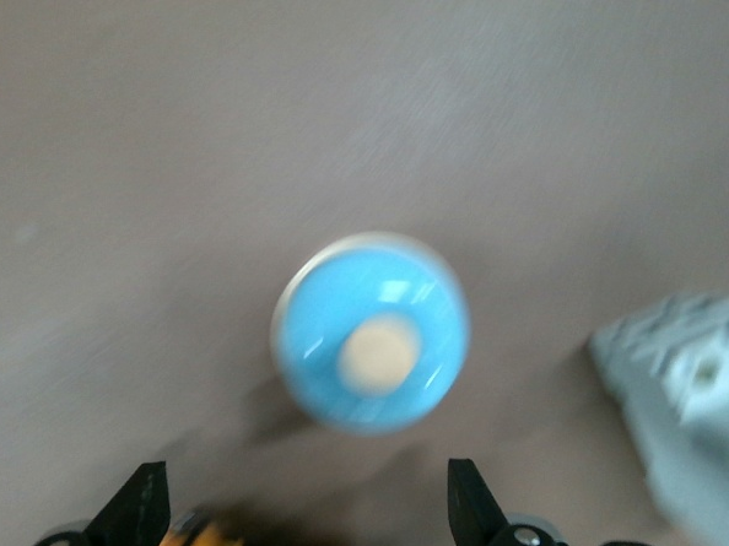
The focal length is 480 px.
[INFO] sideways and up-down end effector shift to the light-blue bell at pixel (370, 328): right: 1.9 cm and up: 5.5 cm
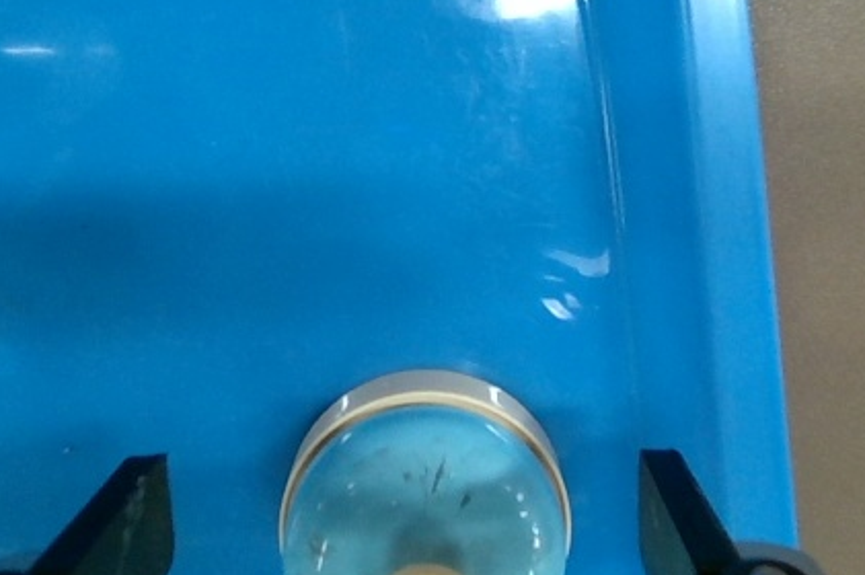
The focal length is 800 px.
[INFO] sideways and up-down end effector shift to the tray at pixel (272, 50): left: 3.0 cm and up: 8.6 cm
